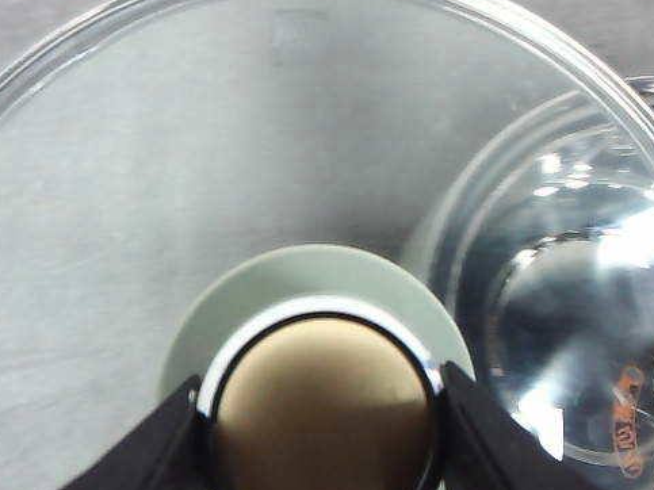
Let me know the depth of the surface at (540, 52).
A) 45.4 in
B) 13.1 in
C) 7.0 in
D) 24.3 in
C
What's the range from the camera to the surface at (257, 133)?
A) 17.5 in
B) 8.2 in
A
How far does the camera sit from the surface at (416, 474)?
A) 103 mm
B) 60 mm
A
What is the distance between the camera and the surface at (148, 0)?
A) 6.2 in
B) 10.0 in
A
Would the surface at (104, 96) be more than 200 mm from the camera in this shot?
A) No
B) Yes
B
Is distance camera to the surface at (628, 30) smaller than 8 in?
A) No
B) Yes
A
